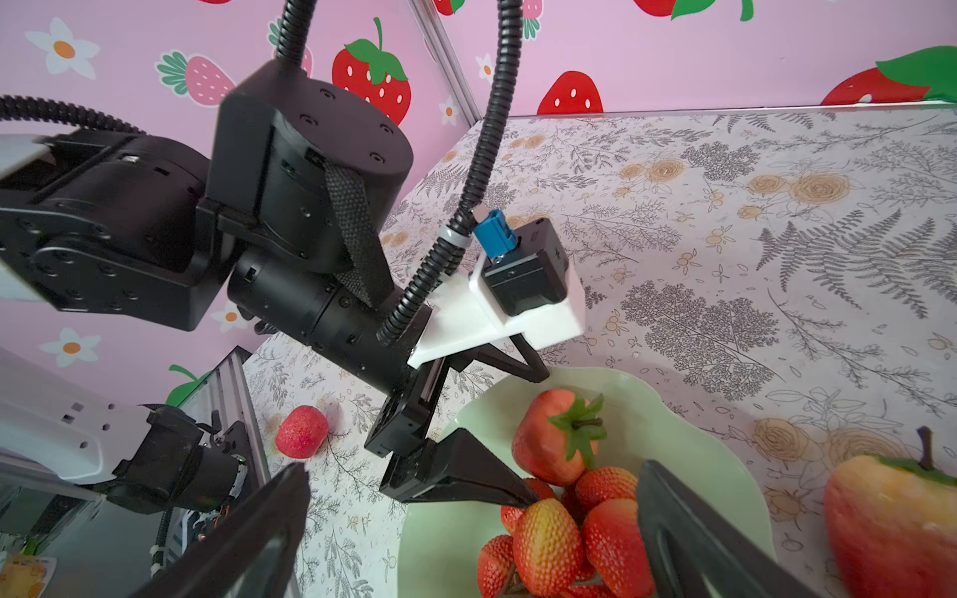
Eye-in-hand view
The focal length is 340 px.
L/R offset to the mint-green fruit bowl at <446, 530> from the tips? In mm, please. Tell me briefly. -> Should be 18 millimetres left.
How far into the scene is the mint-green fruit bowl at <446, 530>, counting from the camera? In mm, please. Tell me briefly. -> Roughly 254 millimetres.
